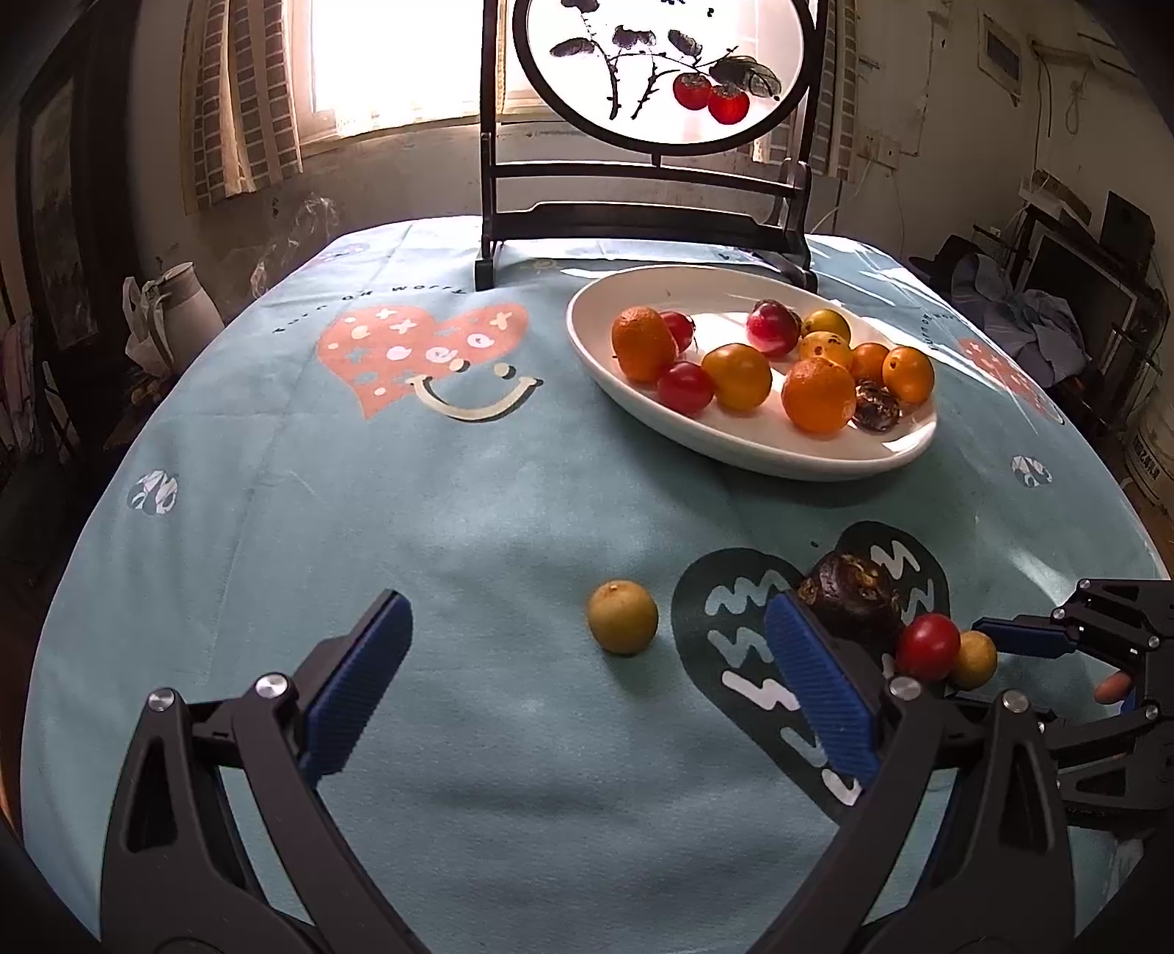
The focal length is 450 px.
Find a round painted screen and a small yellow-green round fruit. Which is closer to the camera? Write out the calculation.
Round painted screen: pixel (652, 96), depth ~ 33.5 cm
Small yellow-green round fruit: pixel (622, 616), depth ~ 14.6 cm
Comparison: 14.6 < 33.5
Answer: small yellow-green round fruit
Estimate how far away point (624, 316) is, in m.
0.243
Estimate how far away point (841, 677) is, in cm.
7.2
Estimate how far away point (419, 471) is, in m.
0.210
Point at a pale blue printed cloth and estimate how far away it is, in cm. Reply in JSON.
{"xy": [308, 557], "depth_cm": 16.8}
